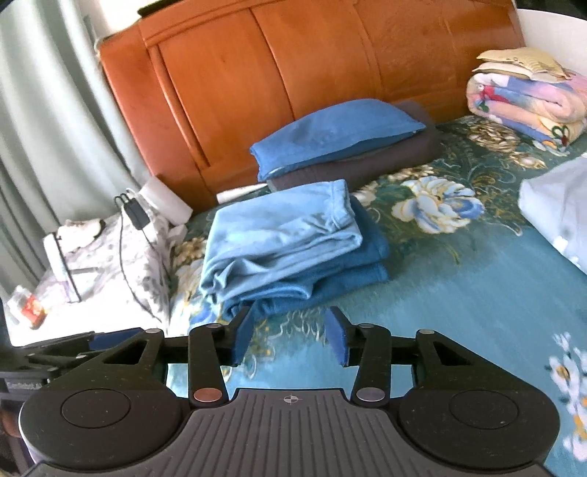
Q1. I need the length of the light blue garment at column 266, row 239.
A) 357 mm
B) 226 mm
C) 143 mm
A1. B

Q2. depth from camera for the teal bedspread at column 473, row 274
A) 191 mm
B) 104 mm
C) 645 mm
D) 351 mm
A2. D

